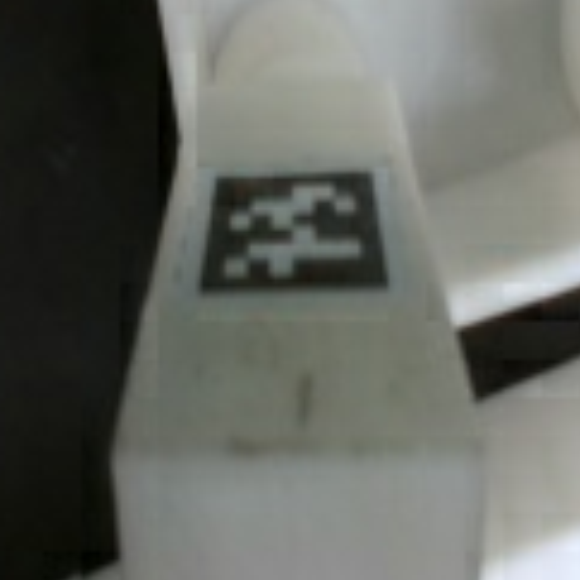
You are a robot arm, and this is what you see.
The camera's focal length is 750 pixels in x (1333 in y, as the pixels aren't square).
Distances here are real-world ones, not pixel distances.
- distance the spot at pixel (x=131, y=352) to the spot at pixel (x=93, y=208): 2 cm
- the spot at pixel (x=481, y=21) depth from viewpoint: 15 cm
- the spot at pixel (x=131, y=352) depth estimate: 16 cm
- the spot at pixel (x=93, y=208) range from camera: 15 cm
- closer to camera (the spot at pixel (x=548, y=352) vs the spot at pixel (x=141, y=21)): the spot at pixel (x=141, y=21)
- the spot at pixel (x=457, y=222) distance from viewpoint: 14 cm
- camera range to the spot at pixel (x=390, y=45): 15 cm
